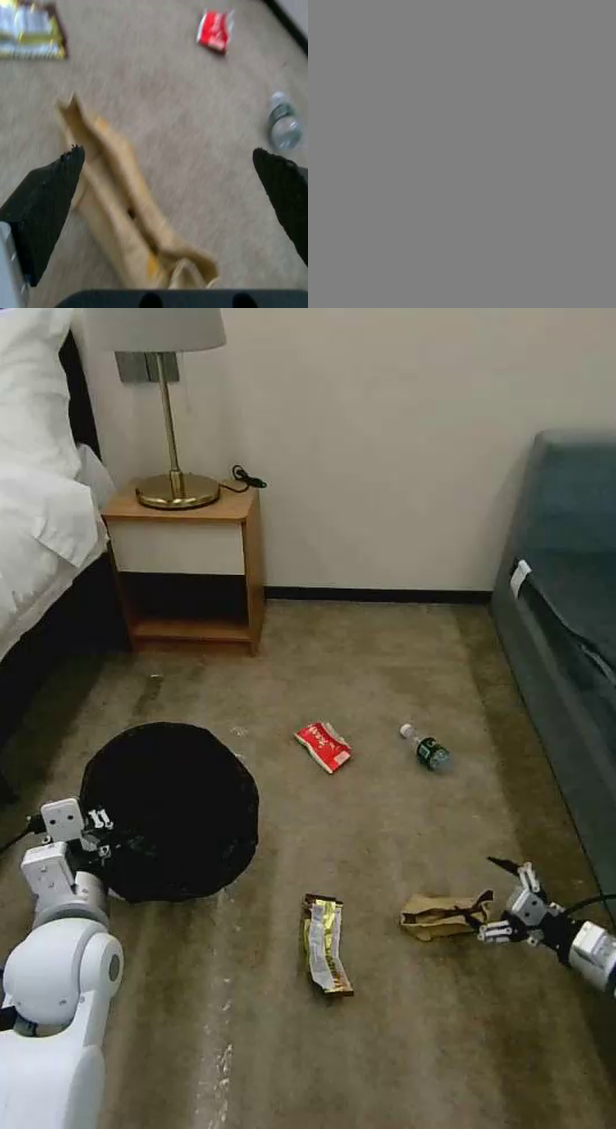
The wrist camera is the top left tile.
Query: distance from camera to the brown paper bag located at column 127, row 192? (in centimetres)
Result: 19.7 centimetres
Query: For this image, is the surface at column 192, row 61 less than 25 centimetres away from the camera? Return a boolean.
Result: false
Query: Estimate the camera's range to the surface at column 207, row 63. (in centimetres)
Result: 50.3 centimetres
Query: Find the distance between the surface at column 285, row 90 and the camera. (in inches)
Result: 26.6 inches
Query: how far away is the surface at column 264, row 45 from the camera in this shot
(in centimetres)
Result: 77.9 centimetres
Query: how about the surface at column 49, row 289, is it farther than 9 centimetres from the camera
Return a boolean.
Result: true
